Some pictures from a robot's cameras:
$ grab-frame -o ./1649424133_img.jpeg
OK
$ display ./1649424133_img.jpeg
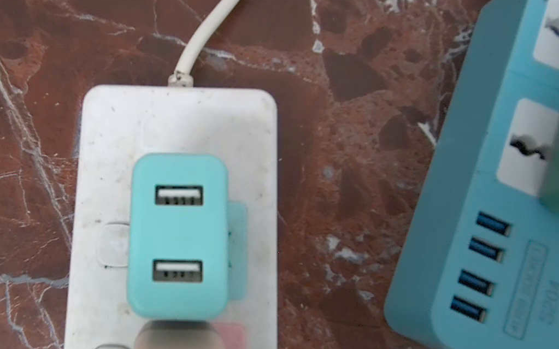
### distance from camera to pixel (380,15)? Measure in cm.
The depth is 21 centimeters.

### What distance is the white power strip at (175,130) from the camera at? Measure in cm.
Roughly 14 centimeters from the viewpoint.

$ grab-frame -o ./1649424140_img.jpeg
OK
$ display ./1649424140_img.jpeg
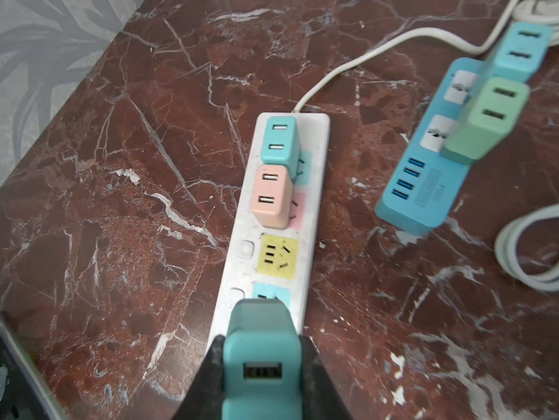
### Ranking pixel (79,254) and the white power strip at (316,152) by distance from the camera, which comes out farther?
Pixel (79,254) is further away.

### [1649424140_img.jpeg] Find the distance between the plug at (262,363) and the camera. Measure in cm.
8 centimeters or so.

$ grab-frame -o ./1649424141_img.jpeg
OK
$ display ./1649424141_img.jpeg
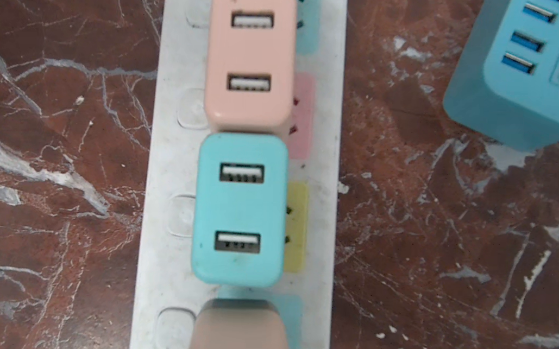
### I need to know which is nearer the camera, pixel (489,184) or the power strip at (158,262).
That would be the power strip at (158,262).

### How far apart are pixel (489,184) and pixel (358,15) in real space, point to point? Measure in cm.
10 centimeters

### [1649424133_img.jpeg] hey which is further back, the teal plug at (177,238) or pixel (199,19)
I think pixel (199,19).

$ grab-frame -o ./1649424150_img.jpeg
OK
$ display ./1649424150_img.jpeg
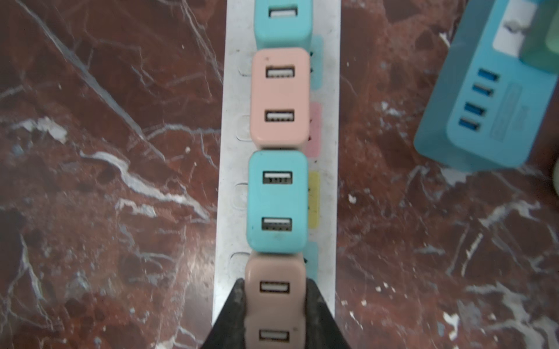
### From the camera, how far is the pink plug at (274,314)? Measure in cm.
It's 8 centimeters away.

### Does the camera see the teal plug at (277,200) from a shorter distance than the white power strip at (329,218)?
Yep

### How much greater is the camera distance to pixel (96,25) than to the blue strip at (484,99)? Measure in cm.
6 centimeters more distance.

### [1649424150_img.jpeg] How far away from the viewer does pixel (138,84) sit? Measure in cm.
The depth is 17 centimeters.

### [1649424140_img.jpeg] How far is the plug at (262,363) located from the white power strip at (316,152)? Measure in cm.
20 centimeters or so.

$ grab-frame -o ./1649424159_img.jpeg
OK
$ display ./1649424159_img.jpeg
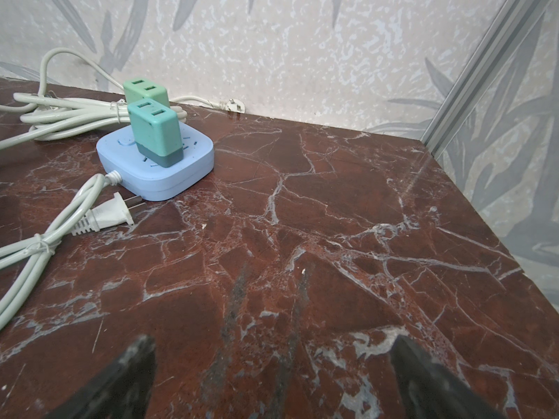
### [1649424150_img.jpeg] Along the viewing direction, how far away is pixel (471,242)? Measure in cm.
Around 15 centimeters.

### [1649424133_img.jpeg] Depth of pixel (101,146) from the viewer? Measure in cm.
Approximately 13 centimeters.

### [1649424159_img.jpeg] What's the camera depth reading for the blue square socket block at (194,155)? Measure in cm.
The blue square socket block at (194,155) sits about 25 centimeters away.

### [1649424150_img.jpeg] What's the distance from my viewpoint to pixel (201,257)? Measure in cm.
Roughly 16 centimeters.

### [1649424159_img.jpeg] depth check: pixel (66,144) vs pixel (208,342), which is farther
It's pixel (66,144).

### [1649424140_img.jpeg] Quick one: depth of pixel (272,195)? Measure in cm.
I'd say 18 centimeters.

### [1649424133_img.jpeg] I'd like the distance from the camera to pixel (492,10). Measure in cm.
Roughly 21 centimeters.

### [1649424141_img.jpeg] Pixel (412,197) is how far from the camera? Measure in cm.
Pixel (412,197) sits about 18 centimeters away.

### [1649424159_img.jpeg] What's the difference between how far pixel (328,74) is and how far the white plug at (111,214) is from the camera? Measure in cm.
Something like 21 centimeters.

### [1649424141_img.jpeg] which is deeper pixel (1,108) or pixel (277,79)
pixel (1,108)

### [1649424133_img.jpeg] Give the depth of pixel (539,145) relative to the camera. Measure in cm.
The depth is 18 centimeters.

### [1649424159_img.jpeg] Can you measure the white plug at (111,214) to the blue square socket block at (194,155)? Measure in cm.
Just about 9 centimeters.

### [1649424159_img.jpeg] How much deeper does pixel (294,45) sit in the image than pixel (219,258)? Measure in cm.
Depth difference is 17 centimeters.

